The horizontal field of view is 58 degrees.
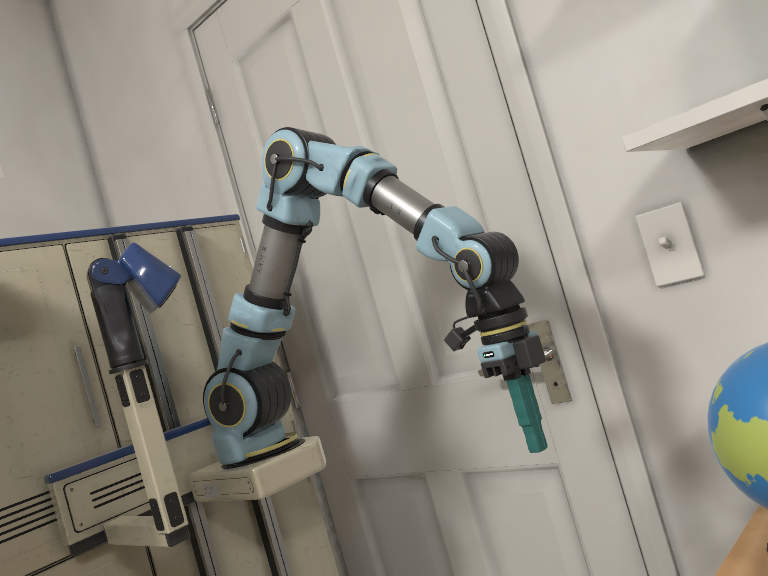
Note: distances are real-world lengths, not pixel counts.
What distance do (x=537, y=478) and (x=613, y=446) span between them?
19.2 cm

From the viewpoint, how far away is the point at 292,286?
1.66 meters

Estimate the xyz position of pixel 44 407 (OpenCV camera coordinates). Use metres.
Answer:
(-0.539, 0.190, 1.095)

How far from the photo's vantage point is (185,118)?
1.82m

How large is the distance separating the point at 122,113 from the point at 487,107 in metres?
1.25

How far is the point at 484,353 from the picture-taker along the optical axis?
0.87 metres

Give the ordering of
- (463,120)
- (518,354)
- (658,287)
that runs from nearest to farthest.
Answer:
(518,354) → (658,287) → (463,120)

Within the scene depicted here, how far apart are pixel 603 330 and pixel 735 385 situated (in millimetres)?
366

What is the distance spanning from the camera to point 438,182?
1.33 metres

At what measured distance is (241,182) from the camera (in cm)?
171.9

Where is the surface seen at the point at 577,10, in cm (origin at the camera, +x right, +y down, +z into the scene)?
(30.6, -43.8, 108.8)

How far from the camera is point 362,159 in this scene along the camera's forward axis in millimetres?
976

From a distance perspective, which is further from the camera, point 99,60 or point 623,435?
point 99,60

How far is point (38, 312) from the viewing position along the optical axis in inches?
44.15

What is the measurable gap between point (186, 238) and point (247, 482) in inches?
19.69

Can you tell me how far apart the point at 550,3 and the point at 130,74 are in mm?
1307

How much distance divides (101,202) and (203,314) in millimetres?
1059

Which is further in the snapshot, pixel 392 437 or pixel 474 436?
pixel 392 437

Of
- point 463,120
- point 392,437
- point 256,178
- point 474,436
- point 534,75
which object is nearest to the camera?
point 534,75

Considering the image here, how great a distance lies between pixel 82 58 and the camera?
211.8 cm

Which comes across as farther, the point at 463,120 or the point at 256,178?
the point at 256,178

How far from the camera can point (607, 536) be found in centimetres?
121.3

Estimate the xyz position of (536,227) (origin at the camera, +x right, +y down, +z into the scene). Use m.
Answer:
(0.267, -0.106, 1.205)
